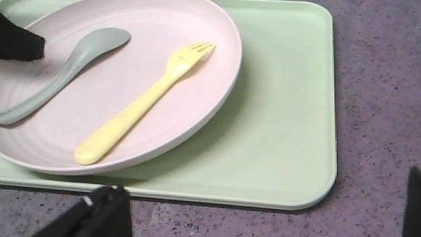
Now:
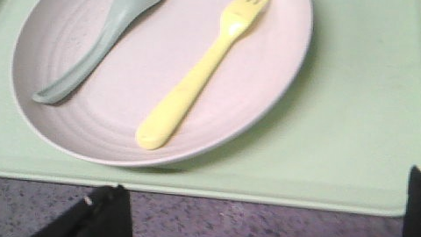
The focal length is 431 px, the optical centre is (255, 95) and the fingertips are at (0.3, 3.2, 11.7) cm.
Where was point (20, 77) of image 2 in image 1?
out of view
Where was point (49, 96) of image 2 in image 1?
[5, 117]
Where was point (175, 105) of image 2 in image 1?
[114, 130]
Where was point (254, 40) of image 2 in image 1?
[194, 81]
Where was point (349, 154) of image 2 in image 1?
[263, 166]
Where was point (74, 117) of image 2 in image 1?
[23, 138]
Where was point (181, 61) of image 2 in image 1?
[127, 95]
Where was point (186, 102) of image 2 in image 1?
[124, 127]
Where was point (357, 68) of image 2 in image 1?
[277, 107]
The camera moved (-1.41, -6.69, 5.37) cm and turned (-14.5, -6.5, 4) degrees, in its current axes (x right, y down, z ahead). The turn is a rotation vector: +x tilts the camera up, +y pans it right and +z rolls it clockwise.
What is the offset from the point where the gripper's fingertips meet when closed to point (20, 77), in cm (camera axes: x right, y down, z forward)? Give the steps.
Match in image 1: out of view, so can't triangulate
Depth ≈ 31.1 cm
Right of the camera ≈ -16.8 cm
Down from the camera ≈ -1.3 cm
From the fingertips = (right, down, depth) - fingertips = (-16.8, -1.3, 31.1) - (0.3, 3.2, 11.7) = (-17.1, -4.5, 19.4) cm
Between the fingers? no
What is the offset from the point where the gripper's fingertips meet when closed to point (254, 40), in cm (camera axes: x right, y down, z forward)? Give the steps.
Match in image 1: (194, 81)
Lens distortion: small
Without the rotation = (194, 81) rotated by (14.5, 6.5, -4) degrees = (237, -28)
Parallax in y = -28 - 40 = -68 px
Pixels from centre = -28 - 95 = -123 px
Depth = (focal length * move down - pixels from centre * move ahead) / parallax = (431 * (-6.69) - (-123) * 5.37) / (-68) = (-2883.39 - (-660.51)) / (-68) = -2222.88 / (-68) = 32.7 cm
Right of the camera = (x - centre x) * depth / focal length = (254 - 255) * 32.7 / 431 = -0.1 cm
Down from the camera = (y - centre y) * depth / focal length = (40 - 95) * 32.7 / 431 = -4.2 cm
From the fingertips = (right, down, depth) - fingertips = (-0.1, -4.2, 32.7) - (0.3, 3.2, 11.7) = (-0.4, -7.4, 21.0) cm
Between the fingers? no
